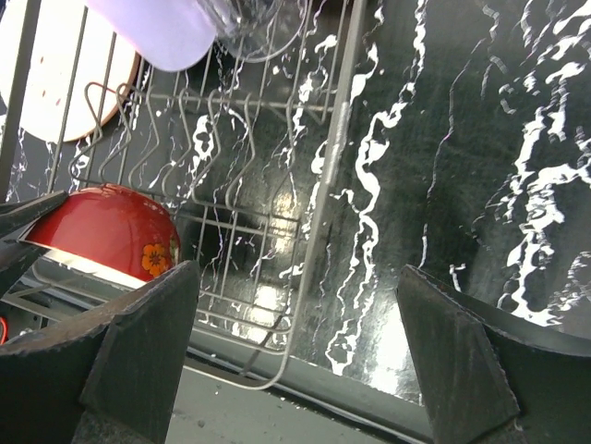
Does the bowl at [109, 233] appear somewhere other than right of the photo's centre? Answer: Yes
Of the two sideways gaps around the bowl at [109, 233], is the gap to the left border the smaller one? Answer: Yes
